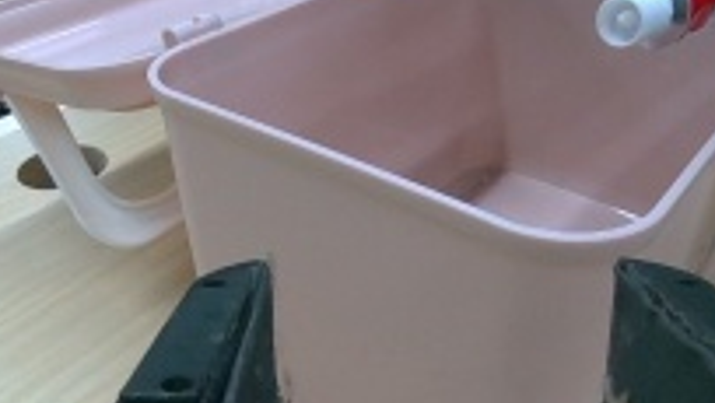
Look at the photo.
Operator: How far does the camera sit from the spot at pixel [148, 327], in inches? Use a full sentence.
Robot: The range from the camera to the spot at pixel [148, 327] is 12.7 inches.
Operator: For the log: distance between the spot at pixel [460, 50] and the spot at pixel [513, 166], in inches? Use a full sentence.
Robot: The 3D distance between the spot at pixel [460, 50] and the spot at pixel [513, 166] comes to 3.0 inches.
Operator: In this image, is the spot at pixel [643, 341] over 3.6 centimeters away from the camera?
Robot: yep
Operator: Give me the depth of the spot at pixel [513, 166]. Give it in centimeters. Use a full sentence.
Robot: The spot at pixel [513, 166] lies at roughly 41.7 centimeters from the camera.
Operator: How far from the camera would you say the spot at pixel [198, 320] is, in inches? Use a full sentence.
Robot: The spot at pixel [198, 320] appears at a camera distance of 3.4 inches.
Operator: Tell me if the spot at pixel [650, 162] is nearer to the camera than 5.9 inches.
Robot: nope
